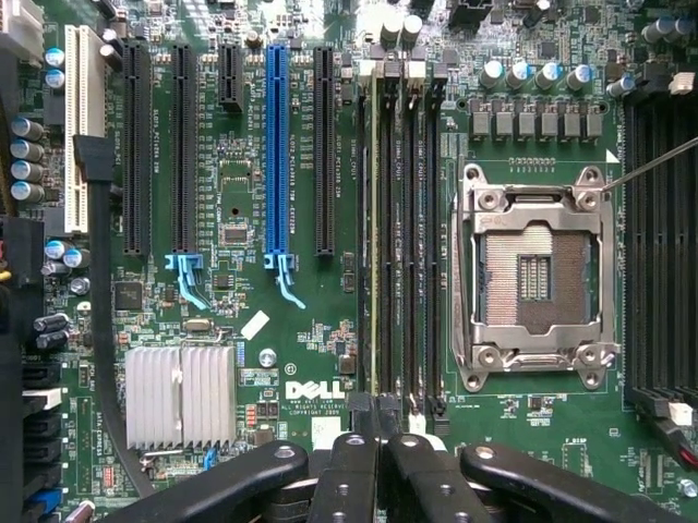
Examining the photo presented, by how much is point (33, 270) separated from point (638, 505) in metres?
0.21

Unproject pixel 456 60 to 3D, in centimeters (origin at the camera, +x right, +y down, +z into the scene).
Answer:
(5.0, -9.5, 19.5)

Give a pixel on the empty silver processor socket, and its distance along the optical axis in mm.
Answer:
(536, 277), 195 mm

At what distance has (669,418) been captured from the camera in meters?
0.18

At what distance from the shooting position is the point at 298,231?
0.19 meters

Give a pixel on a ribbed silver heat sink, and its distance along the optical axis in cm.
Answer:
(180, 397), 18.3 cm

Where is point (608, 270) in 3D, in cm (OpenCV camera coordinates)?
(12.0, 0.2, 19.7)

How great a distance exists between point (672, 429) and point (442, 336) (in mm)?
103

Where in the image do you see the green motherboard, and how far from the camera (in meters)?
[273,349], 0.192 meters

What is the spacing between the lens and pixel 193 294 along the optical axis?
185mm

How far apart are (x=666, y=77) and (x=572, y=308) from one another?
10.7 centimetres

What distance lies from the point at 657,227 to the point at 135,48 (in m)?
0.24

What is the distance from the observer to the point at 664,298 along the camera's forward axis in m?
0.20

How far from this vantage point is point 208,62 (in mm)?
191

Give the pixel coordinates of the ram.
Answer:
[376, 240]

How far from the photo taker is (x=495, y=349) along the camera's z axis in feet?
0.63

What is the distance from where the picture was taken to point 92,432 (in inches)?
7.47

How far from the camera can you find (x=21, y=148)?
180mm

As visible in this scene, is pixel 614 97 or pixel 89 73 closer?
pixel 89 73
